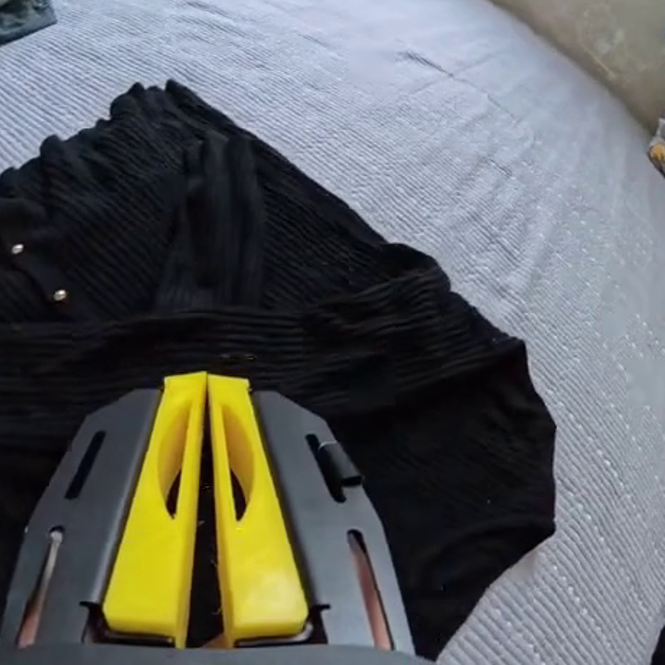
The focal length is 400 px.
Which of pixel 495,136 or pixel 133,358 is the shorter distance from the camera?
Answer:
pixel 133,358
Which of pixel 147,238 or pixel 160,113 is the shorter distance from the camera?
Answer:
pixel 147,238
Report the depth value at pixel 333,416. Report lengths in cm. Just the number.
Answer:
22.9
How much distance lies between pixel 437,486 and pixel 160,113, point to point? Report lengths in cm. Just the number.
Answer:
35.5
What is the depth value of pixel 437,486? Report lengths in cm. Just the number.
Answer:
23.9
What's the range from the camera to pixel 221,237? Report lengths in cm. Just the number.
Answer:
24.7
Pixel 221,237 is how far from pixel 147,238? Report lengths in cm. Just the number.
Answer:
4.7
